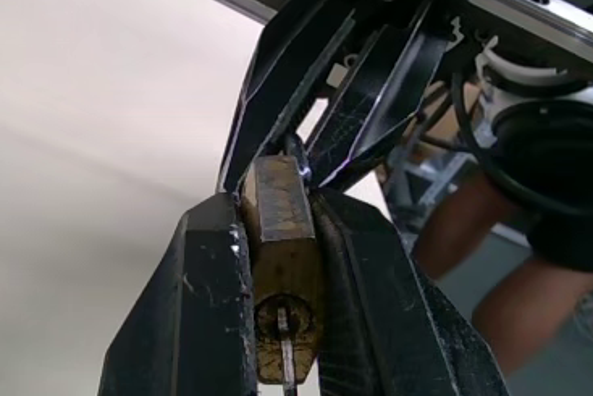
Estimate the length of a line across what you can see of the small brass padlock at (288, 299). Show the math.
Real span ≈ 3.3 cm
Edge pixels: (275, 156), (296, 383)
Span in the image = √((296 − 275)² + (383 − 156)²) = 228 px
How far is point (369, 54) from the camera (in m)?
0.13
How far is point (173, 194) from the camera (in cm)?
31.8
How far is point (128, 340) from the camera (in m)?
0.07
